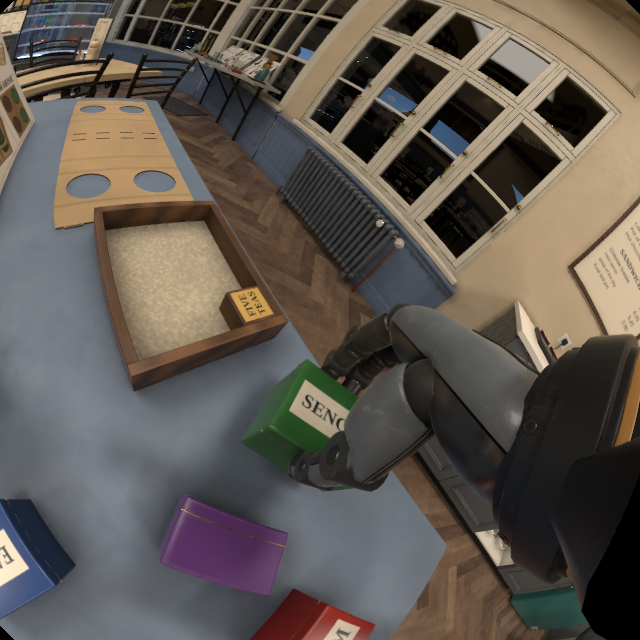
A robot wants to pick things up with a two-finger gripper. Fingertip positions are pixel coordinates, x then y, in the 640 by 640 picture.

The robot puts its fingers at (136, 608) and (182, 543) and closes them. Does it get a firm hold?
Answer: No

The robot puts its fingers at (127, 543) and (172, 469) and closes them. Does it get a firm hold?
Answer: No

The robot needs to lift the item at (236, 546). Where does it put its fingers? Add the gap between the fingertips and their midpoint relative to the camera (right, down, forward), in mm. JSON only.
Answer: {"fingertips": [[203, 583], [234, 501]], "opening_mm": 77, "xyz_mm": [-76, 167, 140]}

